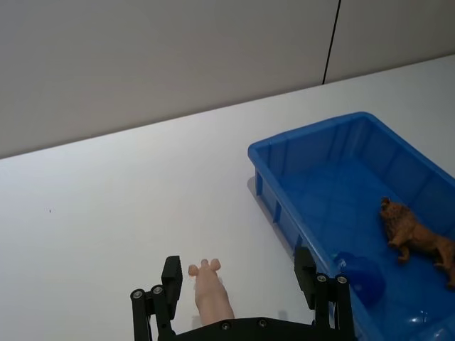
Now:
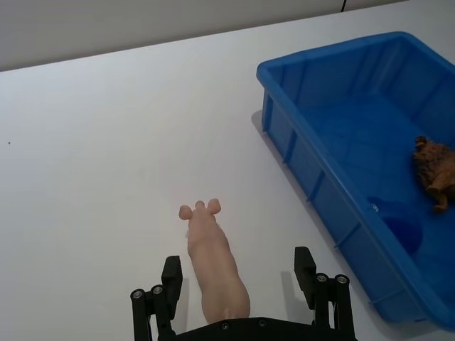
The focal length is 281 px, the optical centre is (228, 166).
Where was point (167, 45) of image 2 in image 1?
[176, 119]
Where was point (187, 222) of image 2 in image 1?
[194, 277]
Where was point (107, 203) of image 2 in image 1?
[129, 261]
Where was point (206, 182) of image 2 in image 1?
[210, 240]
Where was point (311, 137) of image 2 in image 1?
[289, 207]
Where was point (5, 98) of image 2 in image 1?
[45, 171]
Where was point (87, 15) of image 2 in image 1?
[112, 101]
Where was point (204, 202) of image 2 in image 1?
[208, 260]
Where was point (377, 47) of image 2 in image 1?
[345, 125]
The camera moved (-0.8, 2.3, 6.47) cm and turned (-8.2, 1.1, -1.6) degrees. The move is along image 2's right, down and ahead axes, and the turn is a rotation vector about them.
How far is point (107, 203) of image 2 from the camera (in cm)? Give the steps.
Match in image 1: (129, 261)
Lens distortion: small
Without the rotation = (129, 261) rotated by (8.2, -1.1, 1.6) degrees = (125, 216)
Shift in x = 125 - 107 = 18 px
Pixels from centre = 125 - 228 = -103 px
Depth = (focal length * move right - pixels from centre * move ahead) / shift = (281 * (-0.8) - (-103) * 6.47) / 18 = (-224.8 - (-666.41)) / 18 = 441.61 / 18 = 24.5 cm
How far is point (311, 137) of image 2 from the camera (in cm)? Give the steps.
Match in image 1: (289, 207)
Lens distortion: small
Without the rotation = (289, 207) rotated by (8.2, -1.1, 1.6) degrees = (282, 168)
Shift in y = 168 - 137 = 31 px
Pixels from centre = 168 - 166 = 2 px
Depth = (focal length * move down - pixels from centre * move ahead) / shift = (281 * 2.3 - 2 * 6.47) / 31 = (646.3 - 12.94) / 31 = 633.36 / 31 = 20.4 cm
